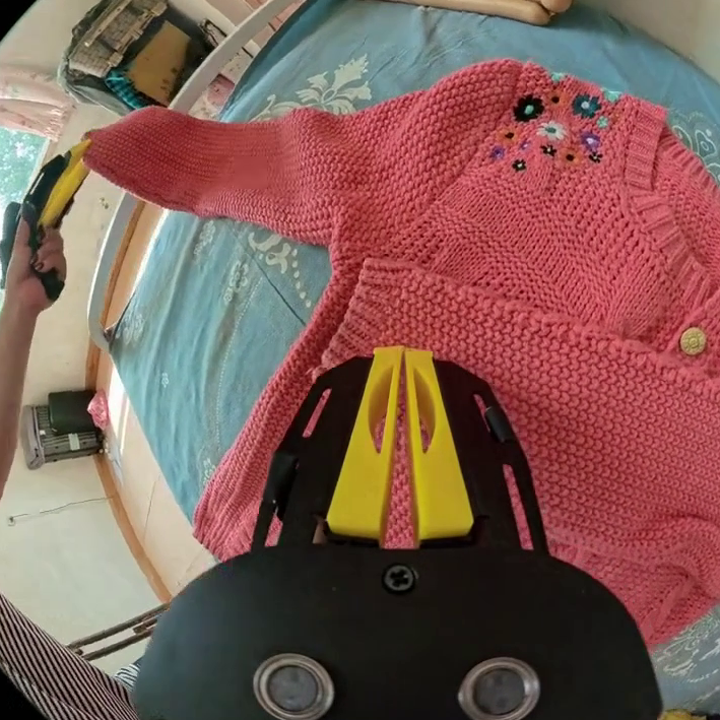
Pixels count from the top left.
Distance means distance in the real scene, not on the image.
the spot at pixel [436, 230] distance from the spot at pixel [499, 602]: 19 centimetres
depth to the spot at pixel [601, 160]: 11 centimetres
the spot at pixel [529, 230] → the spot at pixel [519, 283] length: 4 centimetres
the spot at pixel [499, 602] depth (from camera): 4 centimetres
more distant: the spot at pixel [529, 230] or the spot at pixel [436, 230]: the spot at pixel [436, 230]
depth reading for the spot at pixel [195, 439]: 33 centimetres
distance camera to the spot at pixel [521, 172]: 14 centimetres
